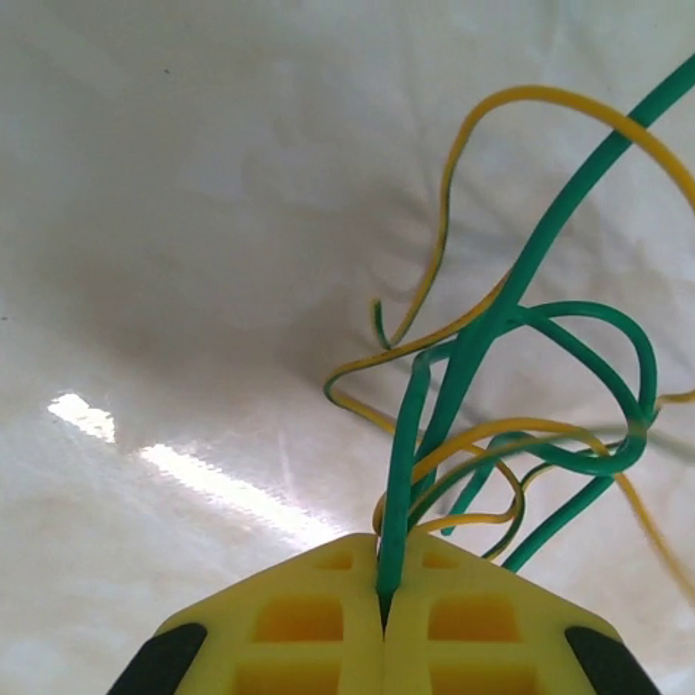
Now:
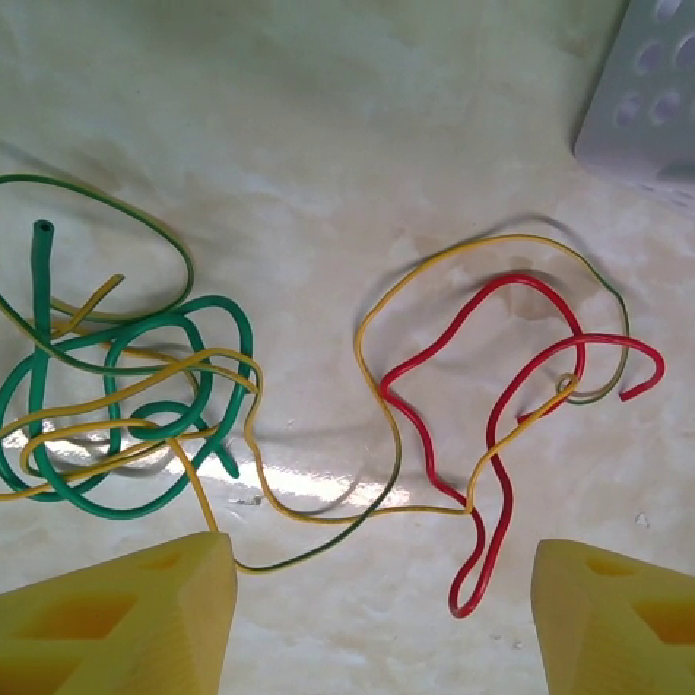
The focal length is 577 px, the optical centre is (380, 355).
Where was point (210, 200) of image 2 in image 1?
[646, 276]
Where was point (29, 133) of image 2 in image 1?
[515, 144]
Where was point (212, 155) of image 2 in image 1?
[670, 227]
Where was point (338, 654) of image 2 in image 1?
out of view
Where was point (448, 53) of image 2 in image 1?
out of view
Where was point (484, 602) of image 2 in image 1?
out of view
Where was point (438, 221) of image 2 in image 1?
out of view
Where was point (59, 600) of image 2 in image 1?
on the gripper
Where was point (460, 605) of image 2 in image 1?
out of view
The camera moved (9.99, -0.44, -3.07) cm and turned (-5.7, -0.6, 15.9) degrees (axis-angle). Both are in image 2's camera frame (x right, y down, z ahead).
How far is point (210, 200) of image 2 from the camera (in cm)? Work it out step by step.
In image 1: (646, 276)
Lens distortion: small
Without the rotation = (646, 276) rotated by (5.7, 0.6, -15.9) degrees = (619, 143)
Disparity in x = 619 - 210 = 409 px
Pixels from centre = 619 - 380 = 239 px
Depth = (focal length * move right - pixels from centre * move ahead) / disparity = (577 * 9.99 - 239 * (-3.07)) / 409 = (5764.23 - (-733.73)) / 409 = 6497.96 / 409 = 15.9 cm
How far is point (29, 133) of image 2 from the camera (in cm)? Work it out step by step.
In image 1: (515, 144)
Lens distortion: small
Without the rotation = (515, 144) rotated by (5.7, 0.6, -15.9) degrees = (453, 45)
Disparity in x = 453 - 29 = 424 px
Pixels from centre = 453 - 380 = 73 px
Depth = (focal length * move right - pixels from centre * move ahead) / disparity = (577 * 9.99 - 73 * (-3.07)) / 424 = (5764.23 - (-224.11)) / 424 = 5988.34 / 424 = 14.1 cm
